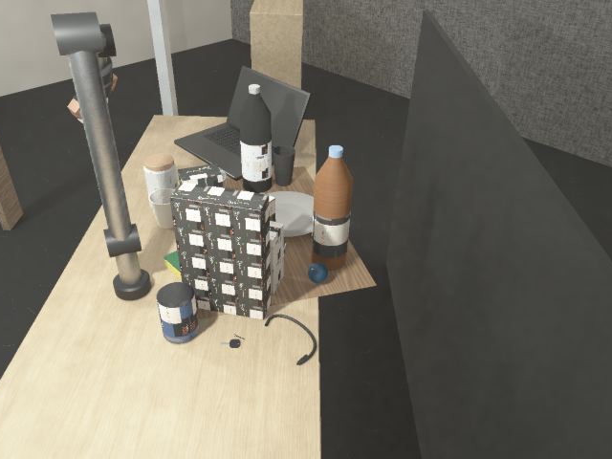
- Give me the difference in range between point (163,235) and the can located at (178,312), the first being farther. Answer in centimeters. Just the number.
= 35
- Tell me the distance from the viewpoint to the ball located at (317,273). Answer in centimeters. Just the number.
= 123
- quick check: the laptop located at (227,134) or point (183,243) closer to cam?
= point (183,243)
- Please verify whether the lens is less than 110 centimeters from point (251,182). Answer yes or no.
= No.
